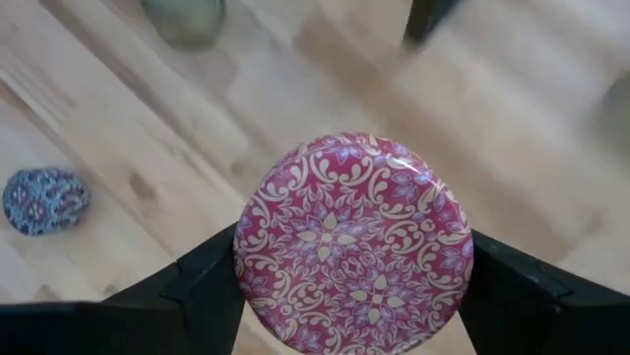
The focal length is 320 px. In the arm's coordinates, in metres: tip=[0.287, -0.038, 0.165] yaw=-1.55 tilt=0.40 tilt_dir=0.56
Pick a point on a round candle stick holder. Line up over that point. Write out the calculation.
Round candle stick holder: pixel (351, 245)
Spot straight below the gripper: (352, 232)
Gap right in the image ≈ 0.003 m
Gap up in the image ≈ 0.002 m
Image right, in the arm's axes = (cos(yaw), sin(yaw)) = (cos(-1.55), sin(-1.55)) = (0.021, -1.000)
Image up, in the arm's axes = (-sin(yaw), cos(yaw)) = (1.000, 0.021)
Move = gap right × image right + gap up × image up = 0.003 × (0.021, -1.000) + 0.002 × (1.000, 0.021) = (0.002, -0.003) m
New position = tip + move = (0.287, -0.038) + (0.002, -0.003) = (0.289, -0.041) m
Length of the move = √(0.002² + (-0.003)²) = 0.004 m
Lined up before the move (within 0.02 m)? 0.004 < 0.02, so yes
